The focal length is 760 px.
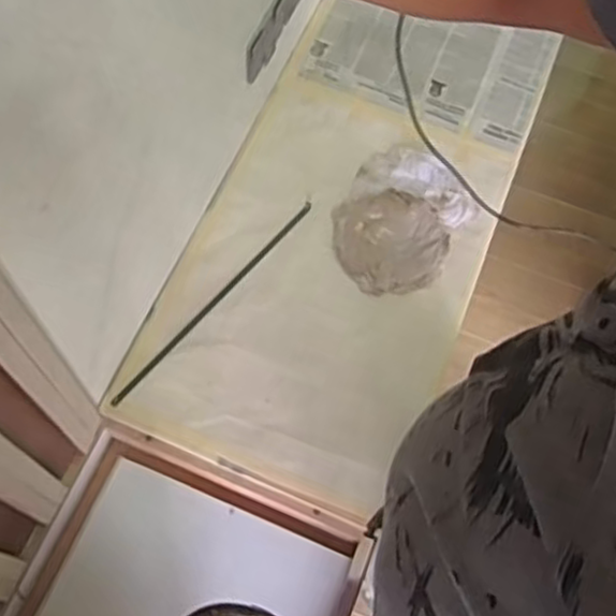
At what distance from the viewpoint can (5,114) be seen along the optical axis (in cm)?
58.5

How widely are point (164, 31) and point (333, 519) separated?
25.34 inches

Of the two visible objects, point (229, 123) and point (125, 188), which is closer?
point (125, 188)

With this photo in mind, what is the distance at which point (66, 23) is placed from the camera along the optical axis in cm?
61.4

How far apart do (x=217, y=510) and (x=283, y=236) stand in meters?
0.41

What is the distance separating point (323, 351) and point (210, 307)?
0.18 meters

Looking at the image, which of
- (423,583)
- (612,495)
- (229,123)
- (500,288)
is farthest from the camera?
(500,288)

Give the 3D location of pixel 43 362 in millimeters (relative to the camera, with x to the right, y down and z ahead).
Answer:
(-274, 56, 781)

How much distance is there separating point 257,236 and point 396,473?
72.4 centimetres

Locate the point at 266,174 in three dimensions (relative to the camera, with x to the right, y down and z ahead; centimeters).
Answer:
(-6.6, -21.4, 121.2)

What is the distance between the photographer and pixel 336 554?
1016mm

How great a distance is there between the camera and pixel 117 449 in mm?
1074

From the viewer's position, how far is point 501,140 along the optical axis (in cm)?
126.5

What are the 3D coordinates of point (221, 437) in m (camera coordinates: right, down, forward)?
(-0.117, 0.175, 1.030)

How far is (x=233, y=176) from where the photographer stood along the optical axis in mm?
1208

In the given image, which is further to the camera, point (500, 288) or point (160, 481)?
point (500, 288)

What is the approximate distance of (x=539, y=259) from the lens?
171.4cm

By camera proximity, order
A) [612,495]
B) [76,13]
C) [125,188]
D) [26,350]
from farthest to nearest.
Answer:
[125,188] → [26,350] → [76,13] → [612,495]

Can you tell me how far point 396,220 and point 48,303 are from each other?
57.5 cm

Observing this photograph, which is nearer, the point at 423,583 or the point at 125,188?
the point at 423,583

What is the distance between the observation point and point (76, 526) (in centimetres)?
103.9

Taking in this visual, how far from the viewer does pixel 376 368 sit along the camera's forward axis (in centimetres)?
108.6

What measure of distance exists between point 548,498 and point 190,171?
83.4 cm
